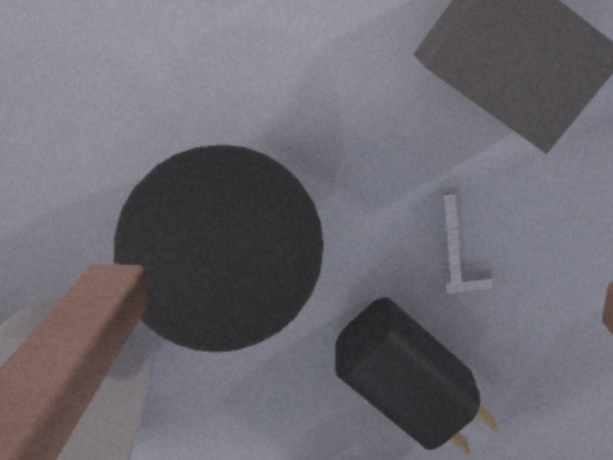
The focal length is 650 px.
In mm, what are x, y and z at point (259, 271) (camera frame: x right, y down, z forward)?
(-11, 10, 158)

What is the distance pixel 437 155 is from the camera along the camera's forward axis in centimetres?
20.0

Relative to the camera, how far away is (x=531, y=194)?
0.203 meters

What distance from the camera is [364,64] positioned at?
0.623ft

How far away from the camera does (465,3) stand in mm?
163

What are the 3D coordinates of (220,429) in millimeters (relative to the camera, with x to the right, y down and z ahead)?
(-31, 71, 243)

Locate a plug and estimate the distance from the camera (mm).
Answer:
[409, 375], 200 mm

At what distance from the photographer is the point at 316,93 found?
194 mm

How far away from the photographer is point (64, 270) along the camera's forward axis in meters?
0.220

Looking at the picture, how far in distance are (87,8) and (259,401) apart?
0.467 feet

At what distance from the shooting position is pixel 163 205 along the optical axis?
16.0 centimetres

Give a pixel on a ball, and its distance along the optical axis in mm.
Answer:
(220,247), 155 mm

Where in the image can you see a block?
(519, 53)

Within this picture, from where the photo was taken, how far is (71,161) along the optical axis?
0.206m
